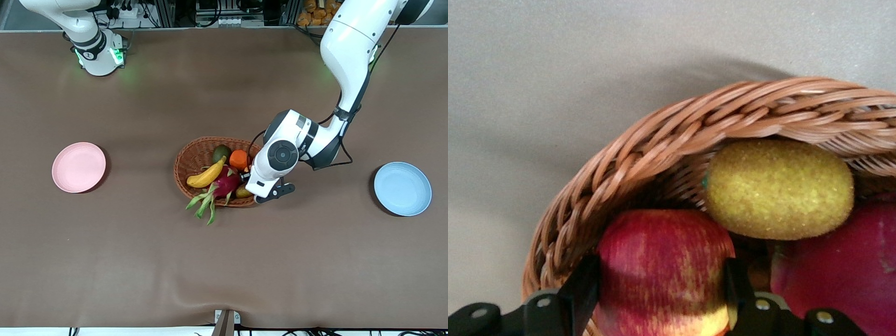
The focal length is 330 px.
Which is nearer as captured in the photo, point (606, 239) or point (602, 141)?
point (606, 239)

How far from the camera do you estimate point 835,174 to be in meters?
0.132

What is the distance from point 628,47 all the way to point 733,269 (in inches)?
4.83

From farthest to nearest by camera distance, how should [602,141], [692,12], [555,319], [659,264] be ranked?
[602,141] > [692,12] > [659,264] > [555,319]

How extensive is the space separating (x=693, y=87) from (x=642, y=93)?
2.8 cm

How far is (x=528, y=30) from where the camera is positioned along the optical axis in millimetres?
170

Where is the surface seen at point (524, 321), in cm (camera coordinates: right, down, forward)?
(-4.7, 4.9, 10.6)

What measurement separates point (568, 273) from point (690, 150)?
8.5cm

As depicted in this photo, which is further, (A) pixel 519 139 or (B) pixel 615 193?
(A) pixel 519 139

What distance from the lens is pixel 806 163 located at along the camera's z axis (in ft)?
0.431

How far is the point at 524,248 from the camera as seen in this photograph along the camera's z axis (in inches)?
8.75

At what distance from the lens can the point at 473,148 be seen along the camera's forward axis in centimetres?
19.6

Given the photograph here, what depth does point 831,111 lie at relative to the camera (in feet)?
0.404

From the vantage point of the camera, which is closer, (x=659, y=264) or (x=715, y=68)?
(x=659, y=264)

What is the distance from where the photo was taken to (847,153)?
0.513 feet

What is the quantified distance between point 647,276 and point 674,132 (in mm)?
61

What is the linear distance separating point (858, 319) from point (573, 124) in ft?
0.545

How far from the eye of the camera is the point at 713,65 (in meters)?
0.174

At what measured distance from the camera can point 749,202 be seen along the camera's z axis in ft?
0.433

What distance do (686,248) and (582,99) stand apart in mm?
102

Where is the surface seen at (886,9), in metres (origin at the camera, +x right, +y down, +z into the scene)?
(0.110, -0.081, 0.161)

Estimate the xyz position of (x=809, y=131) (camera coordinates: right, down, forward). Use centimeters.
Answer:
(5.7, -1.5, 13.2)

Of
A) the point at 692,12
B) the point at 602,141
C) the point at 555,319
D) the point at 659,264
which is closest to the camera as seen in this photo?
the point at 555,319
